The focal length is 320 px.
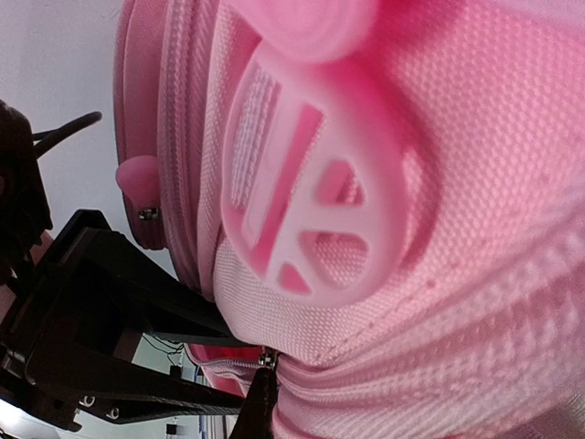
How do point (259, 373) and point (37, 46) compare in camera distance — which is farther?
point (37, 46)

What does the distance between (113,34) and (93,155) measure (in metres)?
0.228

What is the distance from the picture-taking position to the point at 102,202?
57.4 cm

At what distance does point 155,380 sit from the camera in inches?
3.70

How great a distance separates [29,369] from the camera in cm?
7.4

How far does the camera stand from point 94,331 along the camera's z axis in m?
0.120

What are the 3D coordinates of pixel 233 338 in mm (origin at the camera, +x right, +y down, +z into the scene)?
(-21, 48, 120)

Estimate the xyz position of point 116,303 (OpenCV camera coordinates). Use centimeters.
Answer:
(-8.1, 4.0, 13.3)

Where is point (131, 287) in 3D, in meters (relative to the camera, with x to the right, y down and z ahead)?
(-0.063, 0.027, 0.116)

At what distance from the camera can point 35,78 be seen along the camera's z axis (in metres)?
0.400

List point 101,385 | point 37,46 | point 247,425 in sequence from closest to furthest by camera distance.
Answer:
point 247,425
point 101,385
point 37,46

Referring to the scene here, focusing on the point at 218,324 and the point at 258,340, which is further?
the point at 218,324

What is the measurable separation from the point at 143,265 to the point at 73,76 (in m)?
0.505

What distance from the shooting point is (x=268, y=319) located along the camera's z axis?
0.087 m

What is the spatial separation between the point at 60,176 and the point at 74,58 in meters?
0.239

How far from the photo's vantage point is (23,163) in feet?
0.237

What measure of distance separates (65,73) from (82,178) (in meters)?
0.211

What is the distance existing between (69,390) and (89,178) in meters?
0.575

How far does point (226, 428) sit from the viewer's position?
286 mm

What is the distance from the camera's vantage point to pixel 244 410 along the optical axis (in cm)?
7.0

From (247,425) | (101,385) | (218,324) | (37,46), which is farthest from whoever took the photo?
(37,46)

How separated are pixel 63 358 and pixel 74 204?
2.008 ft

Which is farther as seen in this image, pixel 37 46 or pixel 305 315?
pixel 37 46
